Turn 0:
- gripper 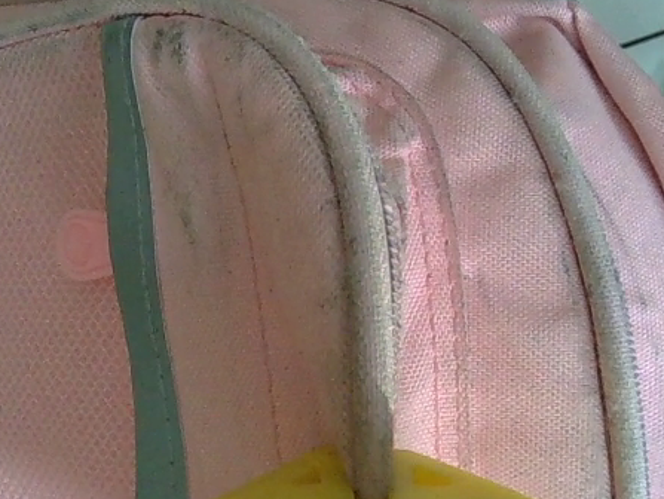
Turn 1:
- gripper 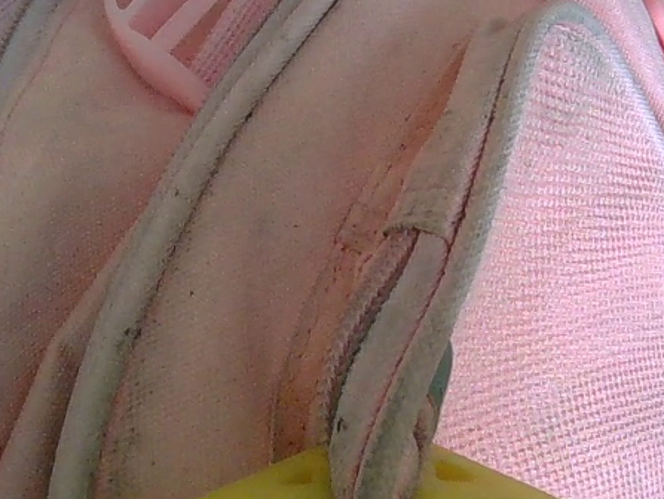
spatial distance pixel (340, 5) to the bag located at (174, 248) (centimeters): 5.8
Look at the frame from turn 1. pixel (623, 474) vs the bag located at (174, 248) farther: pixel (623, 474)
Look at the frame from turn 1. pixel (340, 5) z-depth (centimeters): 11.6
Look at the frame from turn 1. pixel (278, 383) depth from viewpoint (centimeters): 10.3
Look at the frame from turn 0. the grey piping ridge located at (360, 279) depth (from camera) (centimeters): 8.3
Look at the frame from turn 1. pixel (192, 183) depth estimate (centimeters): 10.0
